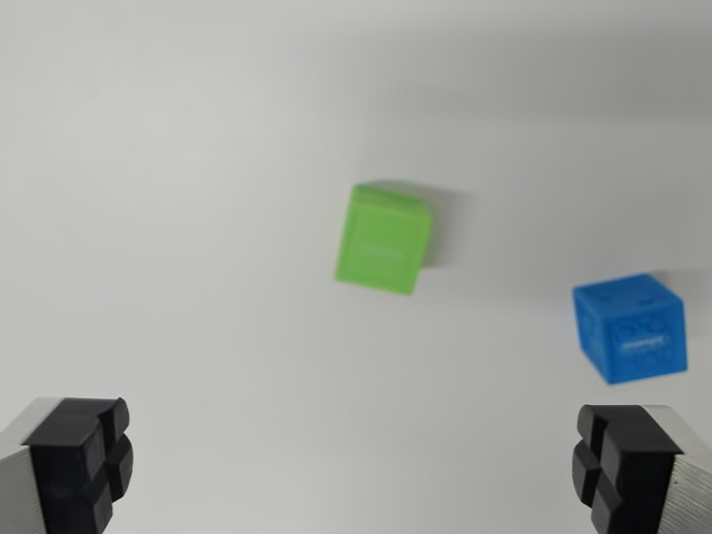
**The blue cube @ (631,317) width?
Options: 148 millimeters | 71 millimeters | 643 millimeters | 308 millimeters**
71 millimeters

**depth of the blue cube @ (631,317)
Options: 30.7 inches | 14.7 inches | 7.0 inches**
14.7 inches

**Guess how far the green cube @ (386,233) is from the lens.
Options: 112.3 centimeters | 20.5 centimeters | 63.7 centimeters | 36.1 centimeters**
36.1 centimeters

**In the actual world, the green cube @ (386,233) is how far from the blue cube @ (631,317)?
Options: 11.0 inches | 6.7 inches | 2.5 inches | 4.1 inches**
6.7 inches

